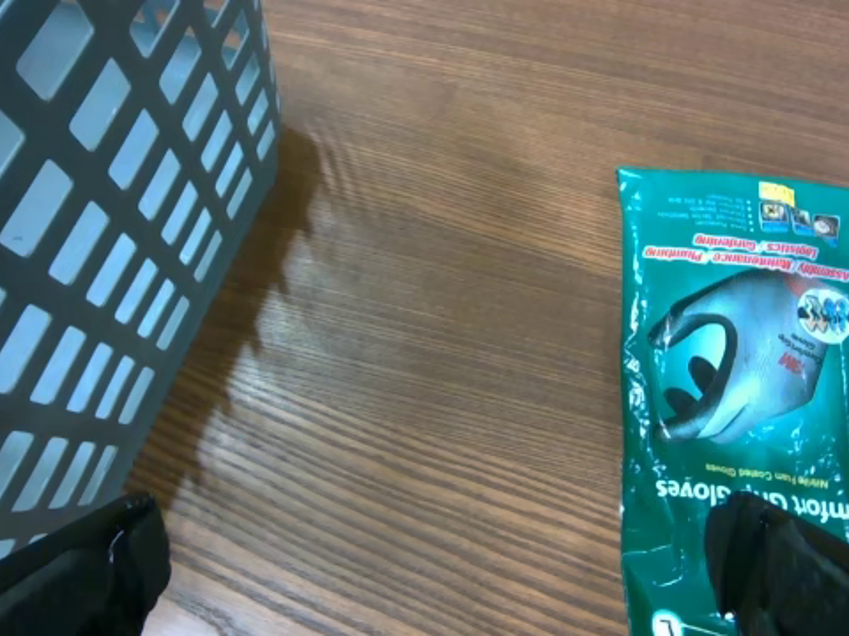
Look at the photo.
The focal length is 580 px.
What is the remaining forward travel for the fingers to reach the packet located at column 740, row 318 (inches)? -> 8.1
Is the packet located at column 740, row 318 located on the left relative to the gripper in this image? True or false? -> False
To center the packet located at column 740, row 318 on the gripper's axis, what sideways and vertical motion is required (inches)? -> 6.2 right, 2.4 down
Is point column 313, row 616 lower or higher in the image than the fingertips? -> Lower
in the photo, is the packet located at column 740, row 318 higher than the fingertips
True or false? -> True
